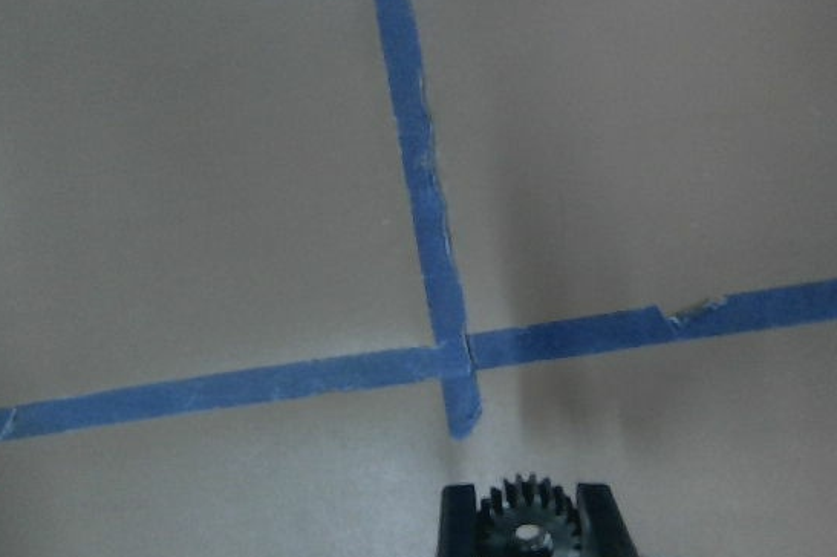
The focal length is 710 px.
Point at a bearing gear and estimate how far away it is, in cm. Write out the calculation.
Pixel: (528, 542)
Edge pixels: (479, 533), (579, 533)
Apparent span = 579 − 479 = 100 px
True span ≈ 1.9 cm
Depth = focal length × true span ÷ apparent span = 710 × 1.9 ÷ 100 = 13.5 cm
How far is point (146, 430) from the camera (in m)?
0.208
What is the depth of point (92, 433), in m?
0.211
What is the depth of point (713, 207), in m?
0.178
